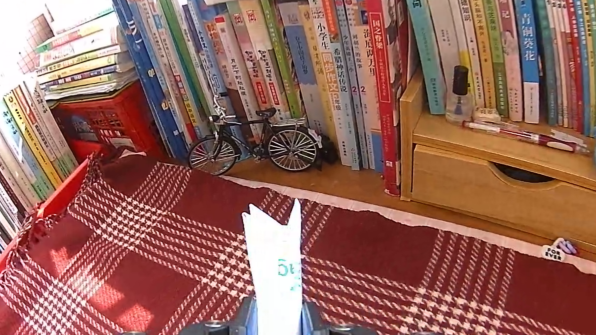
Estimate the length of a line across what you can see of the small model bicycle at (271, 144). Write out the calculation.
Physical span ≈ 14.8 cm
Opposite edges: (205, 136), (319, 150)
Apparent span = √((319 − 205)² + (150 − 136)²) = 115 px
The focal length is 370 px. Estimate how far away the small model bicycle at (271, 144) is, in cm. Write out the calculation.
Distance = focal length × physical span / apparent span = 370 × 14.8 / 115 = 47.6 cm
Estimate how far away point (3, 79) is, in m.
0.598
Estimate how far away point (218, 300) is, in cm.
36.9
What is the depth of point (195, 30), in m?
0.405
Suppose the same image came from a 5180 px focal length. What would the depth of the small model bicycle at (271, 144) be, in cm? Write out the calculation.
Distance = focal length × physical span / apparent span = 5180 × 14.8 / 115 = 666.6 cm
